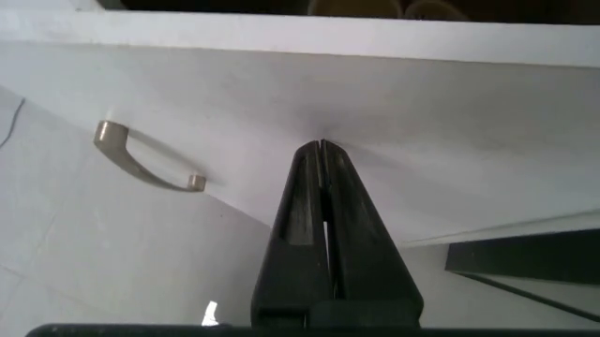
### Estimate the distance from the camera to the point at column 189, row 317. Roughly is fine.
I'd estimate 96 centimeters.

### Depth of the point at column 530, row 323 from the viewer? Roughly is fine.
The depth is 85 centimeters.

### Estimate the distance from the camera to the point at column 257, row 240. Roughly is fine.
Depth: 100 centimeters.

